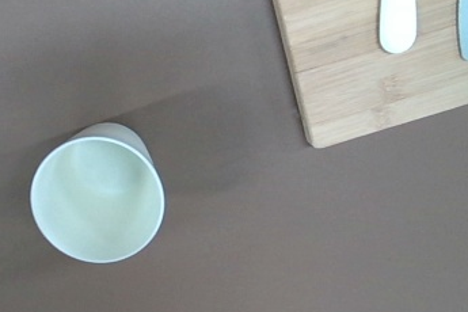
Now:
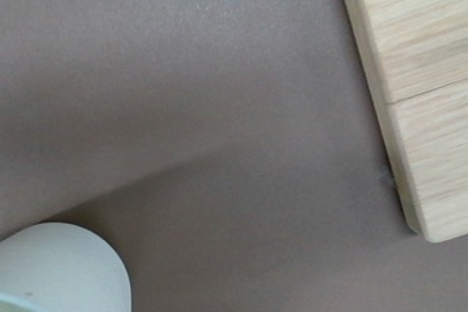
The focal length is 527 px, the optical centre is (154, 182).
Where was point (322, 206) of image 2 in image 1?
[260, 127]
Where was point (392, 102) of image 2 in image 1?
[297, 72]
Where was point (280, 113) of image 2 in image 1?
[239, 74]
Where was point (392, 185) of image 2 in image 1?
[299, 117]
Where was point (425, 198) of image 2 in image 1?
[313, 124]
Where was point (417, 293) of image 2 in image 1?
[311, 179]
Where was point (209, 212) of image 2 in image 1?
[198, 128]
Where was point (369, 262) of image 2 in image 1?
[285, 160]
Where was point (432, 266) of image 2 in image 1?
[319, 164]
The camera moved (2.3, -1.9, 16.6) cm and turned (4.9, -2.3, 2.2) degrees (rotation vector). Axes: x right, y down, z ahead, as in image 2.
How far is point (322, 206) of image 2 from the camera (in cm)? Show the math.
In image 1: (260, 127)
Lens distortion: small
Without the rotation = (260, 127) rotated by (-4.9, 2.3, -2.2) degrees = (280, 168)
Disparity in x = 280 - 322 = -42 px
Pixels from centre = 280 - 154 = 126 px
Depth = (focal length · move right - pixels from centre · move ahead) / disparity = (527 · 2.3 - 126 · 16.6) / (-42) = (1212.1 - 2091.6) / (-42) = -879.5 / (-42) = 20.9 cm
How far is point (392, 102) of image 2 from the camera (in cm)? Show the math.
In image 1: (297, 72)
Lens distortion: small
Without the rotation = (297, 72) rotated by (-4.9, 2.3, -2.2) degrees = (314, 112)
Disparity in x = 314 - 392 = -78 px
Pixels from centre = 314 - 154 = 160 px
Depth = (focal length · move right - pixels from centre · move ahead) / disparity = (527 · 2.3 - 160 · 16.6) / (-78) = (1212.1 - 2656) / (-78) = -1443.9 / (-78) = 18.5 cm
